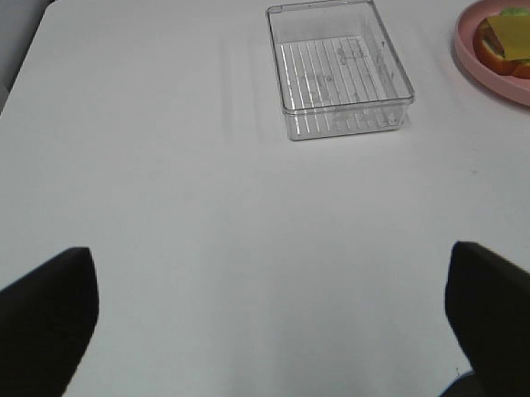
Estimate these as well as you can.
the tray at (341, 68) width, estimated (centimetres)	14
the tray at (341, 68) range from camera (centimetres)	56
